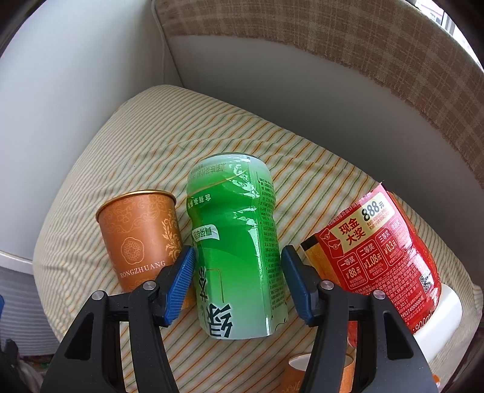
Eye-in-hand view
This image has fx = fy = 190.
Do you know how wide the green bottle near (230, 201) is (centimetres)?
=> around 4.9 centimetres
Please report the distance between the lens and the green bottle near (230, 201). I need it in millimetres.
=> around 106 millimetres
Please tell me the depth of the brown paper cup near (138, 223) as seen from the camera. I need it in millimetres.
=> around 107 millimetres
